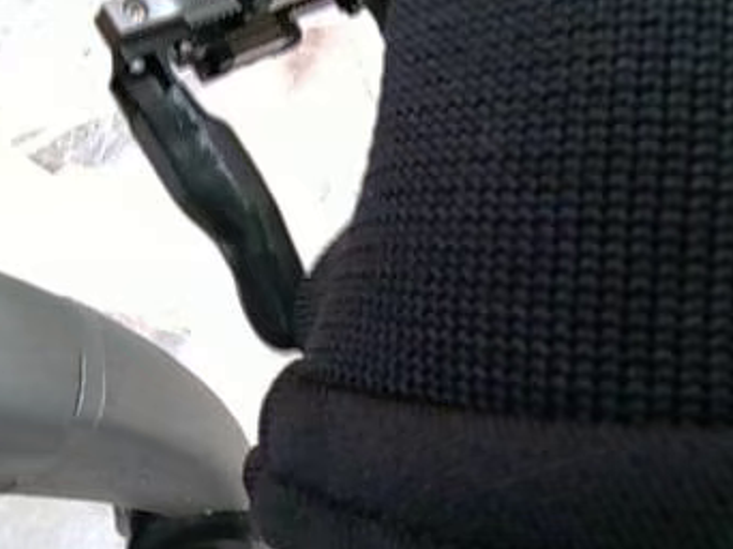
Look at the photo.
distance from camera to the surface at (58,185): 116 centimeters
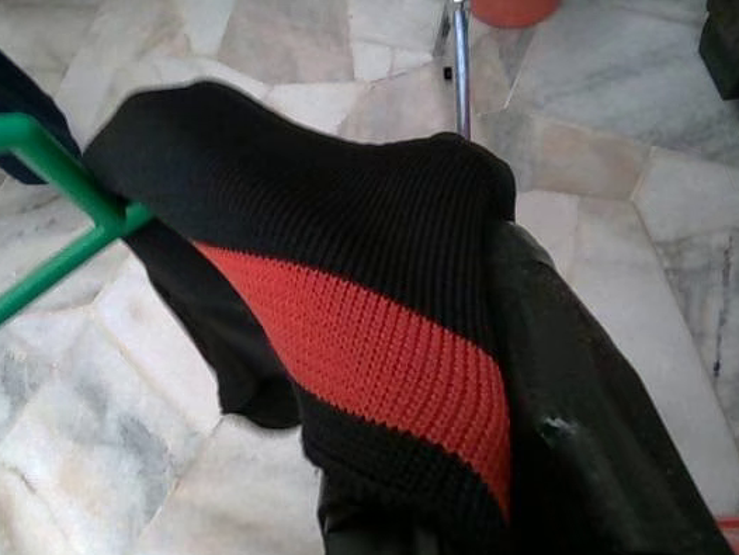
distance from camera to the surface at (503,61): 103 centimeters
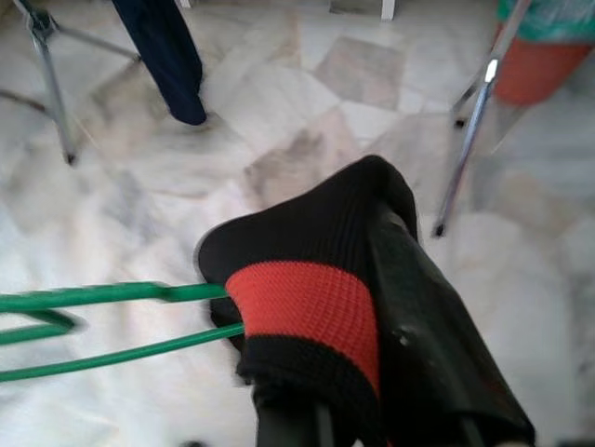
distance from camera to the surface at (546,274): 85 centimeters
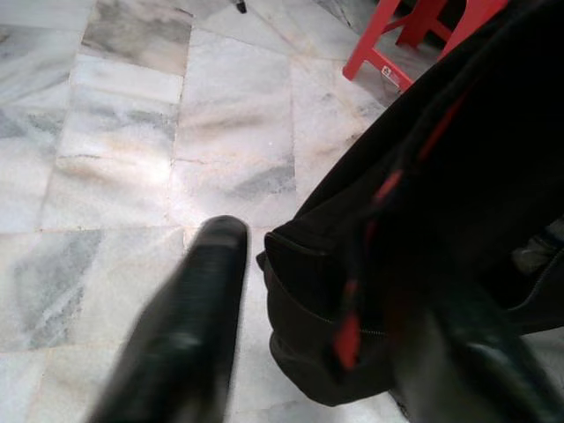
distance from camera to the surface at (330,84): 112 centimeters
